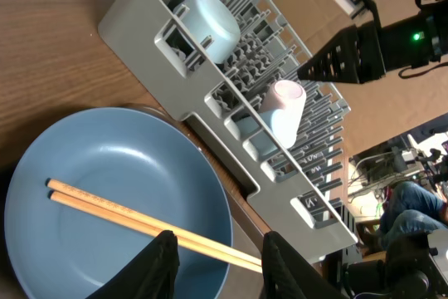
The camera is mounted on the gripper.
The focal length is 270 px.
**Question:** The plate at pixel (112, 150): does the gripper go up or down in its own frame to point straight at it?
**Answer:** Down.

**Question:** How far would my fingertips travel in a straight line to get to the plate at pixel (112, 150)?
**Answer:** Approximately 21.4 cm.

